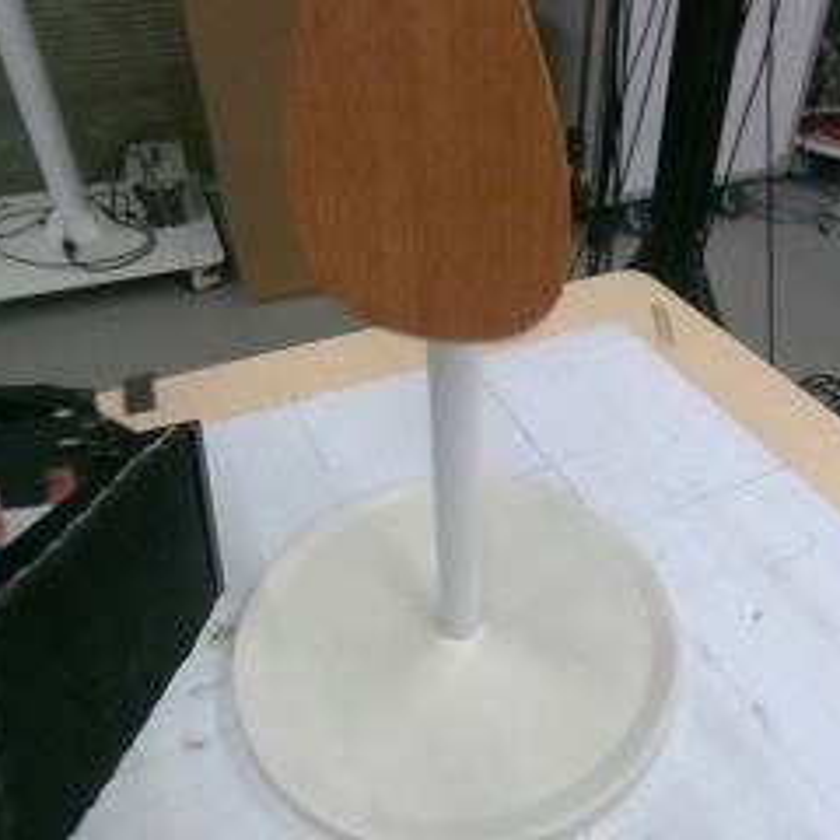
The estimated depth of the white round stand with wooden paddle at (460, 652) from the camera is 35.1 centimetres.
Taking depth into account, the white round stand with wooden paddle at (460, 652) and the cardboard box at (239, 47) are 152.2 centimetres apart.
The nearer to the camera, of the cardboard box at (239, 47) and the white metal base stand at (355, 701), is the white metal base stand.
